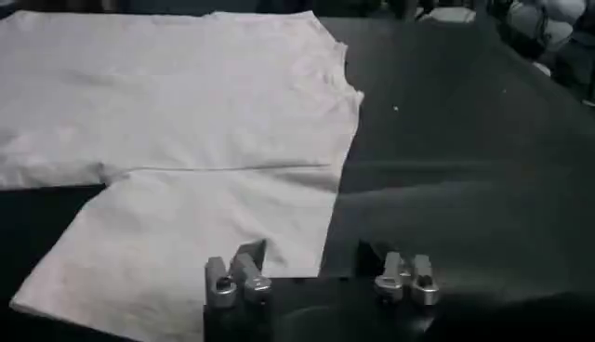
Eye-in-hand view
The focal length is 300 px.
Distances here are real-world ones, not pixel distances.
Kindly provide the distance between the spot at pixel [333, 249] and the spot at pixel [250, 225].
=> 6.6 centimetres
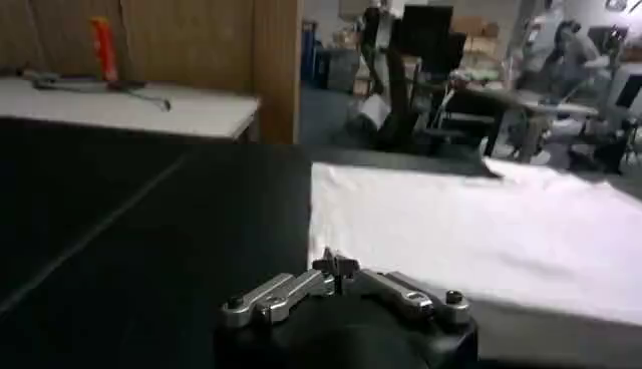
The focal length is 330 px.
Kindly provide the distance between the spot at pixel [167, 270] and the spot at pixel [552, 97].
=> 217.6 centimetres
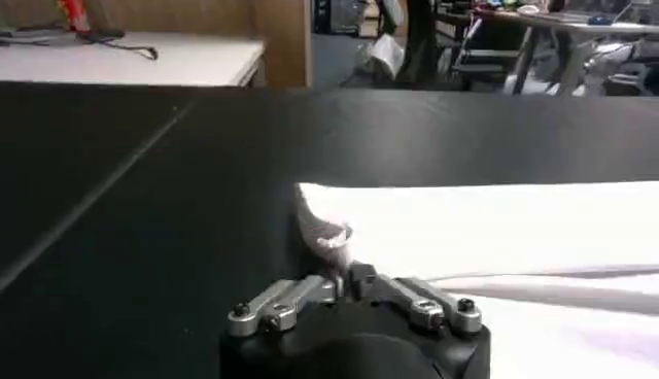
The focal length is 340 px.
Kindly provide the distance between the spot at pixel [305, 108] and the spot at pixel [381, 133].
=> 13.4 centimetres
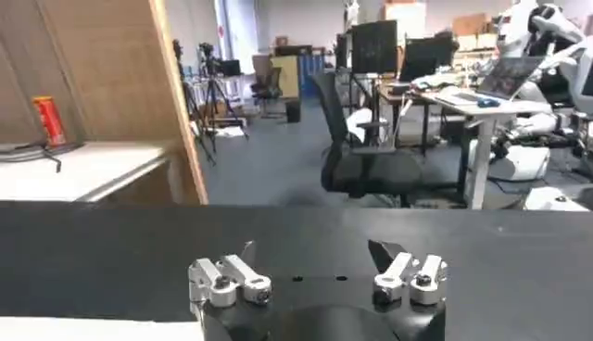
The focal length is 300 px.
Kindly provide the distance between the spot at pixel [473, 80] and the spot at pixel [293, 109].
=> 374.5 centimetres
